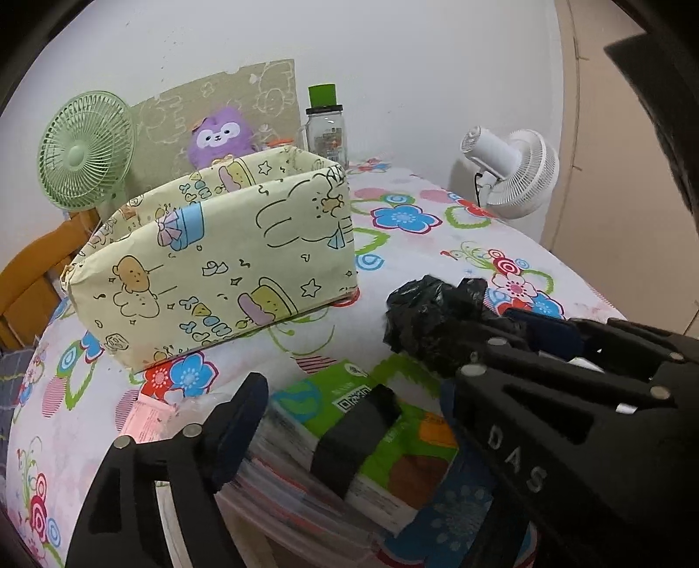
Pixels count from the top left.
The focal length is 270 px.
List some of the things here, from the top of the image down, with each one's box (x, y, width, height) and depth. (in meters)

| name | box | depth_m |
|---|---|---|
| clear plastic container | [301, 105, 48, 64] | 0.424 |
| purple plush toy | [188, 107, 68, 63] | 0.396 |
| white fan | [461, 126, 99, 93] | 0.521 |

